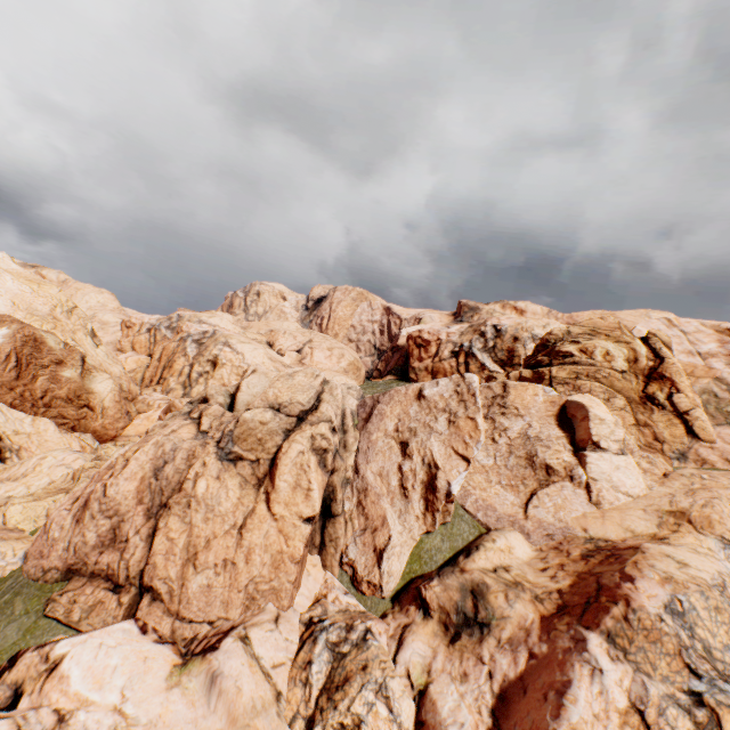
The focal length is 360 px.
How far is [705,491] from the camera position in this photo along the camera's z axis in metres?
12.3

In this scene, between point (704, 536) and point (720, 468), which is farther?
point (720, 468)

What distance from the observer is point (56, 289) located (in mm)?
42156

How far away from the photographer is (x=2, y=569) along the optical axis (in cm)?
1488

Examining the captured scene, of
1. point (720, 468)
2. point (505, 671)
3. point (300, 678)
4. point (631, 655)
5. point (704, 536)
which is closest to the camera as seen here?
point (631, 655)

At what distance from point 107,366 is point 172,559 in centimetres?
4152

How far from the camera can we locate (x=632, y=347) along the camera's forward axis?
688 inches

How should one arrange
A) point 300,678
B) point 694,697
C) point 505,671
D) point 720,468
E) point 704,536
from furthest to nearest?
point 720,468, point 704,536, point 300,678, point 505,671, point 694,697

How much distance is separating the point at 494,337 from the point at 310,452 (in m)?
60.2

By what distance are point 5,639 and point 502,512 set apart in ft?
56.8

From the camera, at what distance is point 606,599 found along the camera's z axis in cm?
853

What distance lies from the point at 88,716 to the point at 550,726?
399 inches

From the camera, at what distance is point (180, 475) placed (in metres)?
14.6

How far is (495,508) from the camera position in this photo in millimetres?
13859

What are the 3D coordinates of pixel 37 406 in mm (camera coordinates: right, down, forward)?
(-29143, 3700, 32438)

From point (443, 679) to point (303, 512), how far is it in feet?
19.2

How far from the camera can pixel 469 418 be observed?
14.0 m

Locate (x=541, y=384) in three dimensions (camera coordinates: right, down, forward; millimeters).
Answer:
(8049, 912, 16672)

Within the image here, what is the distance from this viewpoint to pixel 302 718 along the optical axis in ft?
28.7

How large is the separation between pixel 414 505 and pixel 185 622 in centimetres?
831

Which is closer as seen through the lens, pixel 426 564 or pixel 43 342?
pixel 426 564

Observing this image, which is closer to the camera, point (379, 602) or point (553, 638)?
point (553, 638)

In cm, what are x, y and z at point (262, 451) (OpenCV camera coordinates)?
(-412, 348, 1474)
